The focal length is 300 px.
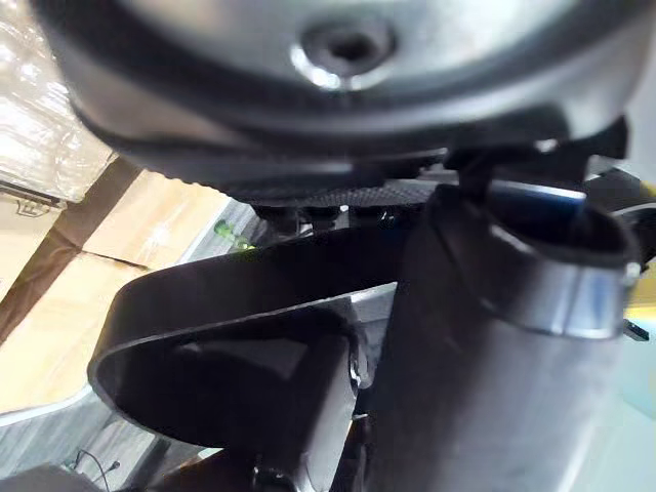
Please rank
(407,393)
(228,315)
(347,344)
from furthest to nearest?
(347,344) > (228,315) > (407,393)

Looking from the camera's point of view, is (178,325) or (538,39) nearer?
(538,39)

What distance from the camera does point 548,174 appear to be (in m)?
0.050

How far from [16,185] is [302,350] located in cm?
34.9

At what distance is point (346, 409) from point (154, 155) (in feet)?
0.331

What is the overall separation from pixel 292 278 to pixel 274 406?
0.069 metres

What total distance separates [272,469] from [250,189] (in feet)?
0.258

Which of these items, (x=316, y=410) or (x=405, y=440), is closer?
(x=405, y=440)

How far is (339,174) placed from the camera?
0.061 metres

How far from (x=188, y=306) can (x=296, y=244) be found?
4.0cm

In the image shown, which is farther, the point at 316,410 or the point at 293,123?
the point at 316,410

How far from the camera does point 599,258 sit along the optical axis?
42 millimetres

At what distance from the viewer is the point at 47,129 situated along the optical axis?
0.274m

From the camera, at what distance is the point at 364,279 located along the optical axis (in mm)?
92

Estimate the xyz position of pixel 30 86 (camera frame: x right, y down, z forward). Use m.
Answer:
(-0.255, -0.146, 0.243)

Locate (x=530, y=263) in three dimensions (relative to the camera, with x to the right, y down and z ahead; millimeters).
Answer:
(26, 0, 43)

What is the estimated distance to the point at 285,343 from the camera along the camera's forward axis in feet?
0.458

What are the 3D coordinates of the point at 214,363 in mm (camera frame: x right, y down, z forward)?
(-59, 46, 143)

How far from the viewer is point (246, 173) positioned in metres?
0.060

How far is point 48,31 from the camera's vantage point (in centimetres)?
4.2

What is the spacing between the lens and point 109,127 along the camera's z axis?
0.053m

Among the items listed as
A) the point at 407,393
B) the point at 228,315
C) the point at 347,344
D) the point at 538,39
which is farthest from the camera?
the point at 347,344

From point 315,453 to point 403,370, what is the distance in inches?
2.07
